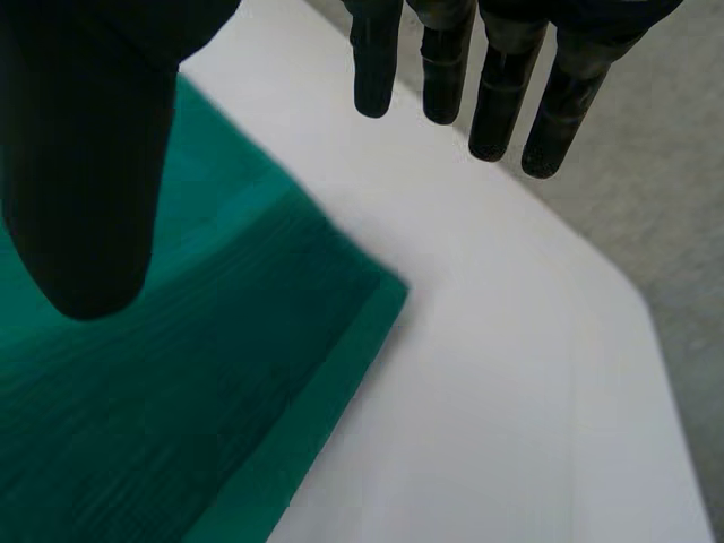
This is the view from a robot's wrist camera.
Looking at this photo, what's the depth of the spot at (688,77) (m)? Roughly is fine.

Depth: 0.47 meters.

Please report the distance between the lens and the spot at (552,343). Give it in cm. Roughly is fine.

The depth is 35 centimeters.

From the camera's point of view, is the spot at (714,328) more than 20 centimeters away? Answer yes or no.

Yes.

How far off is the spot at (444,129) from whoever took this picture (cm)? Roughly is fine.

Depth: 55 centimeters.

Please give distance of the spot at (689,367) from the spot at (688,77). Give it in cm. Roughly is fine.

It comes to 38 centimeters.

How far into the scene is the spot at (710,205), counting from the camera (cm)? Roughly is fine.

The spot at (710,205) sits about 51 centimeters away.

